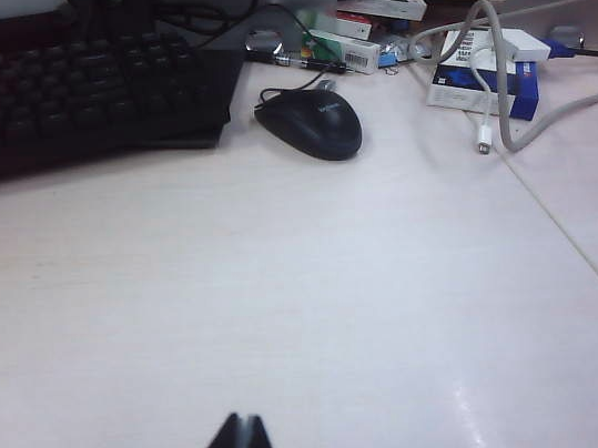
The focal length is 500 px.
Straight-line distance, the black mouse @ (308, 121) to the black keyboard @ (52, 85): 206 mm.
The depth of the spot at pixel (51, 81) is 405 mm.
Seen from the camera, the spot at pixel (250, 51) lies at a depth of 579 mm.
